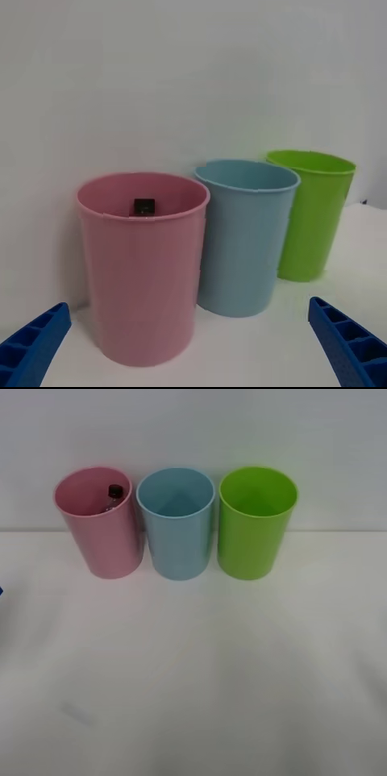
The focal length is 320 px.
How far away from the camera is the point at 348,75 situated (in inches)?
28.11

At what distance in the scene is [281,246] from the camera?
1.627 feet

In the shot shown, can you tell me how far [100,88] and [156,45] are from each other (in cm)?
9.7

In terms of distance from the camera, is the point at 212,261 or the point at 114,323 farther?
the point at 212,261

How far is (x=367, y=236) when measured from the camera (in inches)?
31.13

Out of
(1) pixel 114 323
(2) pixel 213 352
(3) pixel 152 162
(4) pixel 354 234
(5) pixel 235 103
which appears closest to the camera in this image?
(1) pixel 114 323

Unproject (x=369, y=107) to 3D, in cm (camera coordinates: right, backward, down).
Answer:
(44.3, -81.2, -21.4)

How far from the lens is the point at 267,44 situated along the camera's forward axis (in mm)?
550

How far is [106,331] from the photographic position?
394mm

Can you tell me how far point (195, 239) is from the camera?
1.220 feet

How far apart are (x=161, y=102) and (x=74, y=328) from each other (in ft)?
1.182

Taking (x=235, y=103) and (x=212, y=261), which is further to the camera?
(x=235, y=103)

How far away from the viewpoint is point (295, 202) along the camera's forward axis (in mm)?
550

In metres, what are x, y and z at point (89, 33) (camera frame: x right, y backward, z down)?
(-0.123, -0.388, -0.188)

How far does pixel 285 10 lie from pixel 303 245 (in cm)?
40.3

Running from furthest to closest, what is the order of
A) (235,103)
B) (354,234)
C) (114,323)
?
(354,234) > (235,103) > (114,323)

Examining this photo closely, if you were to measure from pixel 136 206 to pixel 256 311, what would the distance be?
261 mm

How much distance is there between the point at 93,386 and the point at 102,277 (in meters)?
0.145

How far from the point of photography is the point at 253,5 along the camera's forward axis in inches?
20.06

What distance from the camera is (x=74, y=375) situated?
1.263 ft

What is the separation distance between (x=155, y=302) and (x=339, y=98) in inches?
24.19

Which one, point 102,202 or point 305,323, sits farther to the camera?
point 305,323

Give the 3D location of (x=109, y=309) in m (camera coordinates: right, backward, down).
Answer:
(-0.102, -0.376, 0.143)
